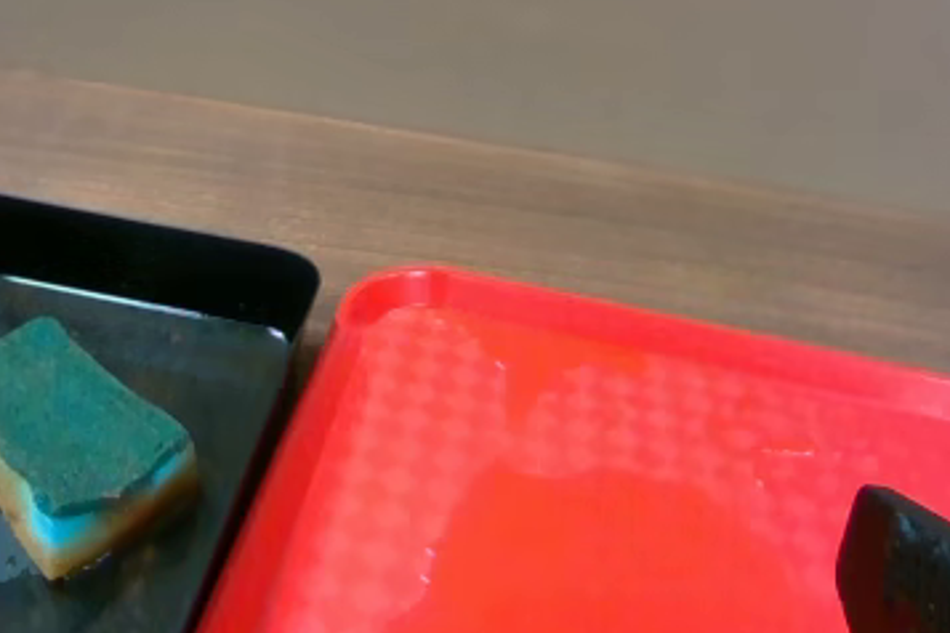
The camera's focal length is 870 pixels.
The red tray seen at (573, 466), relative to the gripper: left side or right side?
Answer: Right
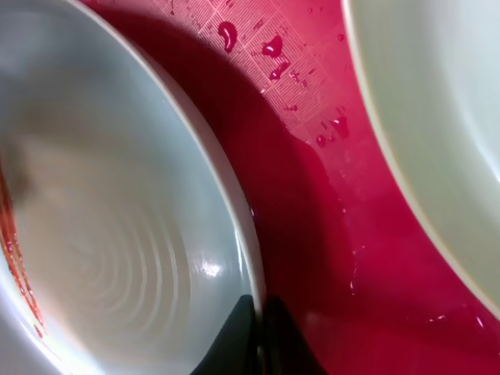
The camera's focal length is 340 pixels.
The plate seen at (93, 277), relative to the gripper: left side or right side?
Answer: Left
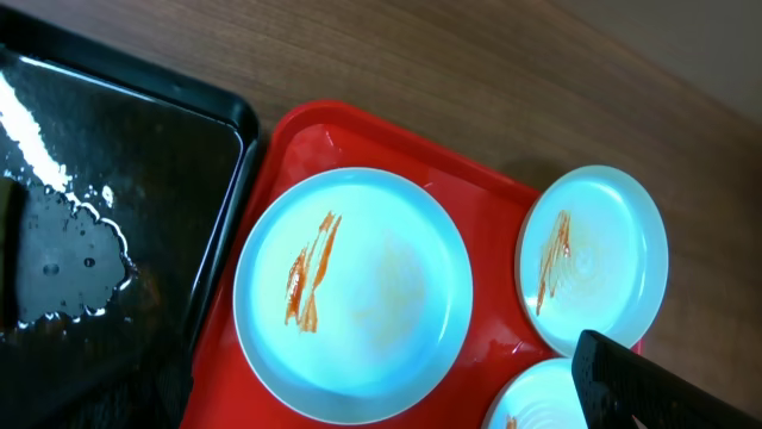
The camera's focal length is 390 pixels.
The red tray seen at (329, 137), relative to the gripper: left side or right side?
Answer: Left
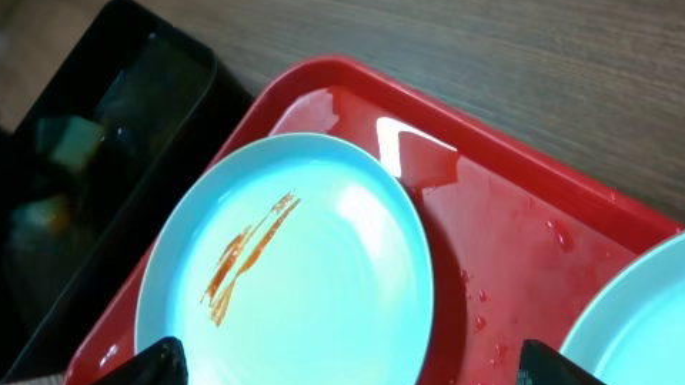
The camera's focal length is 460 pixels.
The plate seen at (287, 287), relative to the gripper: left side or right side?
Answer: Left
